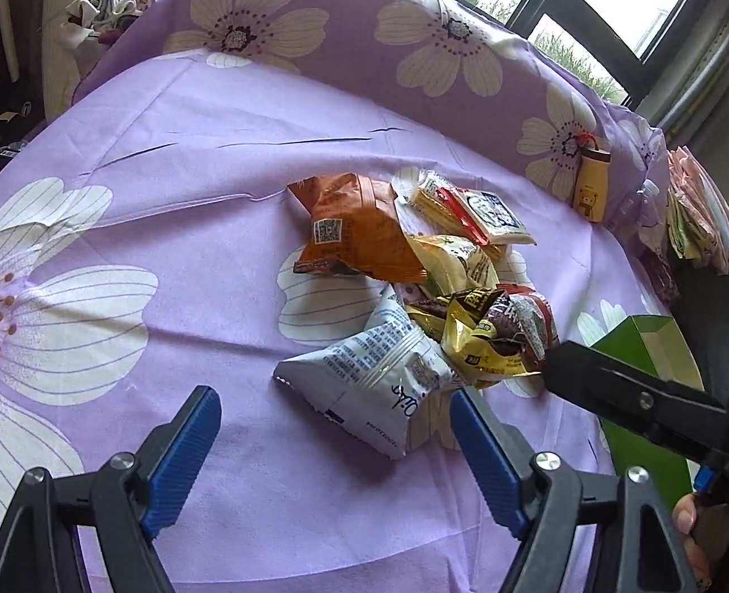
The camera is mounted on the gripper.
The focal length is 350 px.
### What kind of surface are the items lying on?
They are lying on a purple cloth printed with large white flowers.

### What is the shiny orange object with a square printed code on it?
It is a sealed orange snack packet.

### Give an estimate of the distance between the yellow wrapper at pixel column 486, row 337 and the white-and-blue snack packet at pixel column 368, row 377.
6.9 centimeters

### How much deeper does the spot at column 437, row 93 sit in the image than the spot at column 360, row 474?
30.6 centimeters

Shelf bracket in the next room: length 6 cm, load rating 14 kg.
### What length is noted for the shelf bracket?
6 cm

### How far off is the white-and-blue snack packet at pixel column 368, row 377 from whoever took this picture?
15.1 centimeters

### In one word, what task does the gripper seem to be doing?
Grasping

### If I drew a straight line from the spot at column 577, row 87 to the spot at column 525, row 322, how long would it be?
65.3 centimeters

